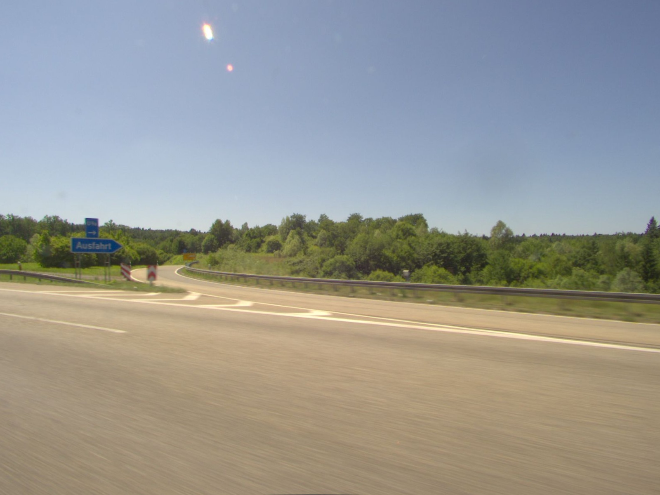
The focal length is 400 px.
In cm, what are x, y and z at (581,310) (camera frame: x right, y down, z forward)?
(882, 214, 1461)

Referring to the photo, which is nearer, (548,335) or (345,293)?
(548,335)

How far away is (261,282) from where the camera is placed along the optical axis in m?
29.3

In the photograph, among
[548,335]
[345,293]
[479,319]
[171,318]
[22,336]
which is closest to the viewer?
[22,336]

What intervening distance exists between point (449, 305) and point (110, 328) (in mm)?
12573

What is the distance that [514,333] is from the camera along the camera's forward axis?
8.70 meters

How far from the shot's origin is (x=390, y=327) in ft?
29.9

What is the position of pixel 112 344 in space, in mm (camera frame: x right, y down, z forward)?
(-3790, 1627, 6858)

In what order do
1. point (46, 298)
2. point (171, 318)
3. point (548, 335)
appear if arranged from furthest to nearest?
point (46, 298) → point (171, 318) → point (548, 335)

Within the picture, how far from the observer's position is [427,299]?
1752 cm

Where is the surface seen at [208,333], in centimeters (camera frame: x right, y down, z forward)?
(-242, 165, 795)

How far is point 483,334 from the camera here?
8.42 meters

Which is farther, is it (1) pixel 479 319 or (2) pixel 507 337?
(1) pixel 479 319

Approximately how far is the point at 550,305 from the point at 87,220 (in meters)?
26.5

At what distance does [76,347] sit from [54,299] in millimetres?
9157

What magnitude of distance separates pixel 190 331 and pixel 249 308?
12.4ft

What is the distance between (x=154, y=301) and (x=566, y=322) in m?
12.7

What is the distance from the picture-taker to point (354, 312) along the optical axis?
11.7m

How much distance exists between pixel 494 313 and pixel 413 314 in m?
3.67

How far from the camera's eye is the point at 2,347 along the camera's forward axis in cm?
660

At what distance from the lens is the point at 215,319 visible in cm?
963

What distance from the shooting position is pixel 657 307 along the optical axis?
13759 millimetres

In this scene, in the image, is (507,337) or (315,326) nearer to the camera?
(507,337)
